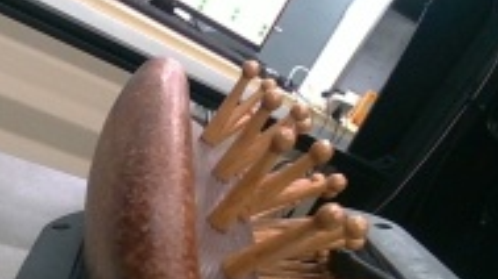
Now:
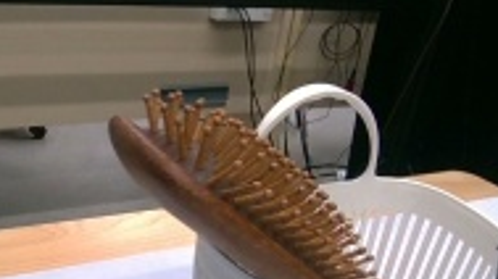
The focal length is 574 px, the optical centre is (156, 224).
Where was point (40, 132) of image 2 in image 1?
out of view
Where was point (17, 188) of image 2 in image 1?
out of view
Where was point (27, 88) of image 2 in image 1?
out of view
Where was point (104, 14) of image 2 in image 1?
[73, 56]
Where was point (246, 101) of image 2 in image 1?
hidden
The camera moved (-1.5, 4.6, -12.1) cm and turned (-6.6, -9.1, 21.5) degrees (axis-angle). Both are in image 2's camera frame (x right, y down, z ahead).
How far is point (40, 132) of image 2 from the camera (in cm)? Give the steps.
Match in image 1: out of view, so can't triangulate
Depth ≈ 220.4 cm
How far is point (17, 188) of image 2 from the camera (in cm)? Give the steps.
Match in image 1: out of view, so can't triangulate
Depth ≈ 184.3 cm
